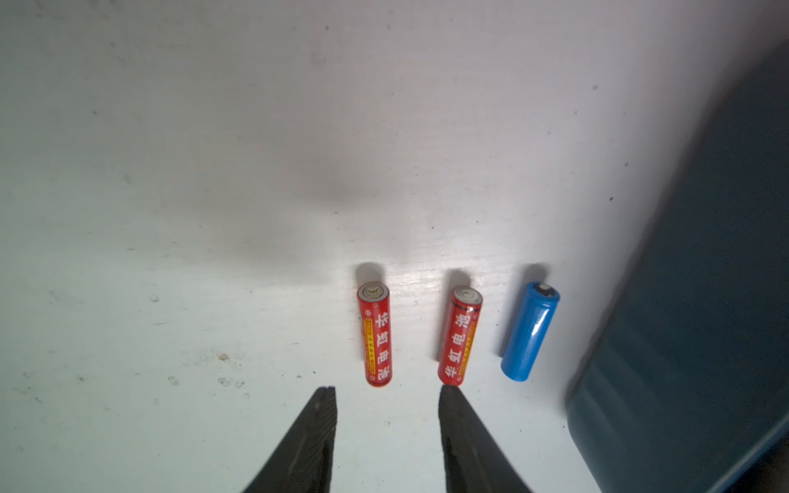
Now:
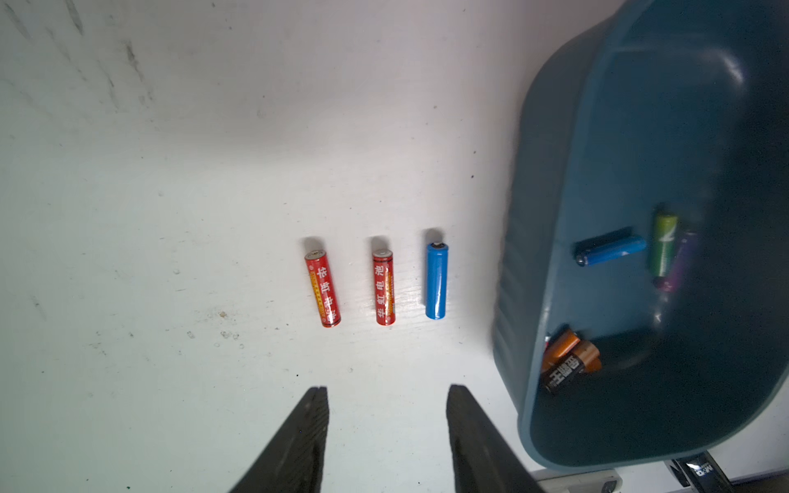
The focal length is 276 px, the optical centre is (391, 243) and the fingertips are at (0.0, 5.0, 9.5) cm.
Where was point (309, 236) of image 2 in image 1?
[365, 261]
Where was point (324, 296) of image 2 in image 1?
[378, 344]
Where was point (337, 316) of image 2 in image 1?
[391, 372]
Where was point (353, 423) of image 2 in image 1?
[378, 476]
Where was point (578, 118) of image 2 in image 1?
out of view
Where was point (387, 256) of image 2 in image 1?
[475, 300]
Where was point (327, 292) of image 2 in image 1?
[384, 340]
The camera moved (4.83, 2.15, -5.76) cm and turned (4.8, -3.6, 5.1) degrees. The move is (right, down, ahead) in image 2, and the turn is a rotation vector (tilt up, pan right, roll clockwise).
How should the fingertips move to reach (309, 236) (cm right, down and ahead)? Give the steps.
Match in image 1: (365, 261)
Lens distortion: small
Corrected for the turn = (365, 261) rotated by (-4.8, 3.6, -5.1) degrees = (385, 286)
Disparity in x = 385 − 309 = 76 px
Pixels from centre = 385 − 391 = -6 px
Depth = (focal length × move right − pixels from centre × move ahead) / disparity = (276 × 4.83 − (-6) × (-5.76)) / 76 = (1333.08 − 34.56) / 76 = 1298.52 / 76 = 17.1 cm
Right of the camera = (x − centre x) × depth / focal length = (309 − 391) × 17.1 / 276 = -5.1 cm
Down from the camera = (y − centre y) × depth / focal length = (236 − 243) × 17.1 / 276 = -0.4 cm
From the fingertips = (right, down, depth) − fingertips = (-5.1, -0.4, 17.1) − (0.0, 5.0, 9.5) = (-5.1, -5.4, 7.6) cm
Between the fingers? no
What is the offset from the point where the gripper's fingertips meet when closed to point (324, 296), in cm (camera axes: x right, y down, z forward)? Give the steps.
Match in image 1: (378, 344)
Lens distortion: small
Corrected for the turn = (378, 344) rotated by (-4.8, 3.6, -5.1) degrees = (406, 371)
Disparity in x = 406 − 324 = 82 px
Pixels from centre = 406 − 391 = 15 px
Depth = (focal length × move right − pixels from centre × move ahead) / disparity = (276 × 4.83 − 15 × (-5.76)) / 82 = (1333.08 − (-86.4)) / 82 = 1419.48 / 82 = 17.3 cm
Right of the camera ≈ -4.2 cm
Down from the camera ≈ 3.1 cm
From the fingertips = (right, down, depth) − fingertips = (-4.2, 3.1, 17.3) − (0.0, 5.0, 9.5) = (-4.2, -1.9, 7.8) cm
Between the fingers? no
